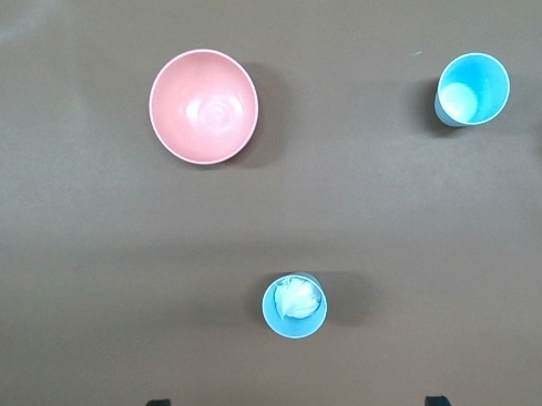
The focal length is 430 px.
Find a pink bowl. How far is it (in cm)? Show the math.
Position in the image: (204, 106)
Endpoints: (203, 50), (203, 164)
Apparent size = 164 - 50 = 114 px
Actual size: about 13.6 cm
Distance = focal length * actual size / apparent size = 430 * 13.6 / 114 = 51.3 cm
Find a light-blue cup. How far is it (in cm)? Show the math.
Position in the image: (474, 84)
Endpoints: (472, 53), (472, 125)
Apparent size = 125 - 53 = 72 px
Actual size: about 8.6 cm
Distance = focal length * actual size / apparent size = 430 * 8.6 / 72 = 51.4 cm
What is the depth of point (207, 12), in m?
0.550
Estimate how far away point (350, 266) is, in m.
0.578
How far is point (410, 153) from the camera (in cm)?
55.5
